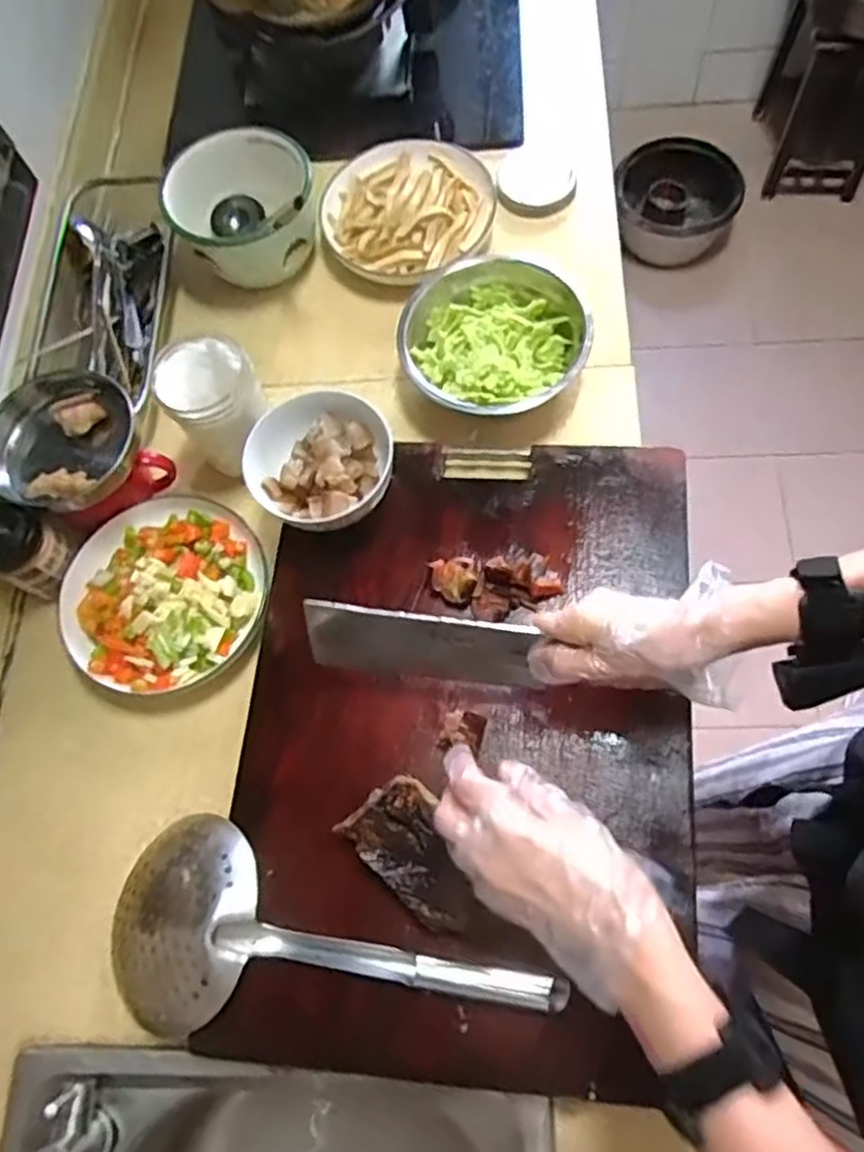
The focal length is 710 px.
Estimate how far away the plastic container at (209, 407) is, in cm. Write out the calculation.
Endpoints: (157, 358), (242, 456)
Actual size ~ 11.5 cm
Size in the image = sqrt((242 - 157)**2 + (456 - 358)**2) = 130 px
Distance from the camera = focal length * actual size / size in the image = 710 * 11.5 / 130 = 62.8 cm
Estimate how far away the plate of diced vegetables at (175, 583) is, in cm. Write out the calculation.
Endpoints: (59, 595), (266, 595)
Actual size ~ 17.9 cm
Size in the image = 266 - 59 = 207 px
Distance from the camera = focal length * actual size / size in the image = 710 * 17.9 / 207 = 61.4 cm
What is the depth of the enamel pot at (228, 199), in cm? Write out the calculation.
Endpoints: (244, 128), (245, 290)
Actual size ~ 16.1 cm
Size in the image = sqrt((245 - 244)**2 + (290 - 128)**2) = 162 px
Distance from the camera = focal length * actual size / size in the image = 710 * 16.1 / 162 = 70.6 cm
